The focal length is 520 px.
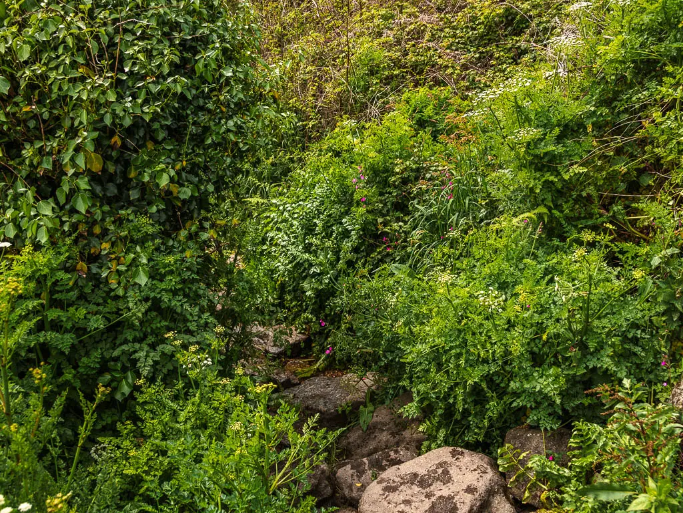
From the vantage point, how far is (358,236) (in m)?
4.57

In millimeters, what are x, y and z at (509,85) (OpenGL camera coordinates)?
(1332, 1353, -4129)

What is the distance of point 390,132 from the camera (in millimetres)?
4965

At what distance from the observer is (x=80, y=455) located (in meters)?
2.58

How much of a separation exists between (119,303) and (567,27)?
16.6ft

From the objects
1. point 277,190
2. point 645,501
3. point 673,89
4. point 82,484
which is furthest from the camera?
point 277,190

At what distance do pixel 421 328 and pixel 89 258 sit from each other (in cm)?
191

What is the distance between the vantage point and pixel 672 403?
241 cm

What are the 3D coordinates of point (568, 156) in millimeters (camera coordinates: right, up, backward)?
(1502, 659, -3439)

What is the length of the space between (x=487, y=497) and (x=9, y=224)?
8.78 feet

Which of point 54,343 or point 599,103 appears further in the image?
point 599,103

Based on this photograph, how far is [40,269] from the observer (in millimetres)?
2469

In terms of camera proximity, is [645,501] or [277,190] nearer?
[645,501]

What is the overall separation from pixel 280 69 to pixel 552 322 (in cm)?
235

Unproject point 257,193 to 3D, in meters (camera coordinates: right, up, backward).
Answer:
(-1.12, 0.84, -6.90)

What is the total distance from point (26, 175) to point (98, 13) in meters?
0.94

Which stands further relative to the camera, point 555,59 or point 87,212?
point 555,59

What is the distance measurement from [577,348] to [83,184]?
103 inches

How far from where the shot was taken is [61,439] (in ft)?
8.48

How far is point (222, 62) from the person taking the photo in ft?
10.2

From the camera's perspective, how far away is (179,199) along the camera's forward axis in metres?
3.09

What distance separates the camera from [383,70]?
23.5 ft

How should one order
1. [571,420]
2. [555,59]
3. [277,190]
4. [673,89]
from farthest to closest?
[277,190], [555,59], [673,89], [571,420]
